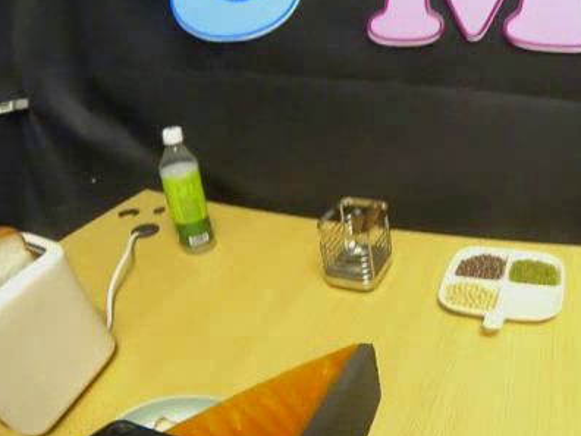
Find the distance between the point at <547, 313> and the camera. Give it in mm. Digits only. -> 486
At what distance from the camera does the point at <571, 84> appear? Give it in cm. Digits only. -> 57.7
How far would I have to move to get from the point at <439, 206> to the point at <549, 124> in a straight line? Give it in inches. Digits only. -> 9.5
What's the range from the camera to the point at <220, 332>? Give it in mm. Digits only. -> 575
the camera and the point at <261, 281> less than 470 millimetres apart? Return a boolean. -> false
